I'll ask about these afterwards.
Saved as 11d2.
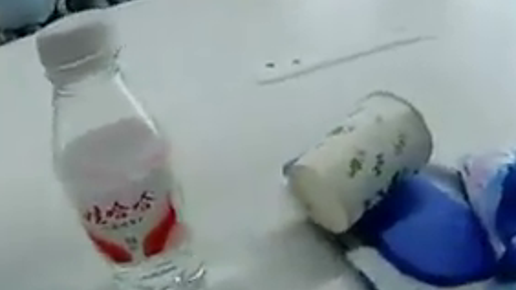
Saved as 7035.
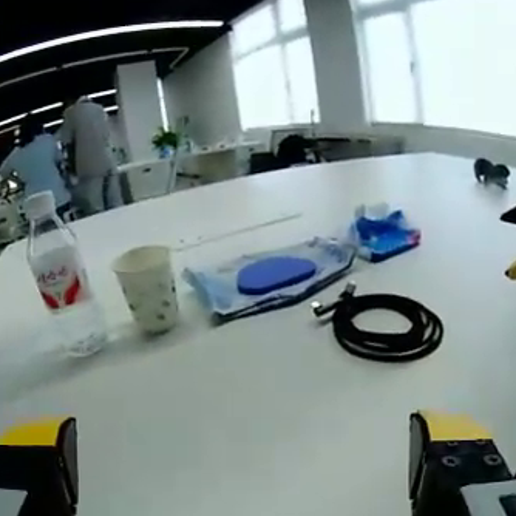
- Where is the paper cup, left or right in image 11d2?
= right
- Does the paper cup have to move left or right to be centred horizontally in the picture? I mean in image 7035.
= right
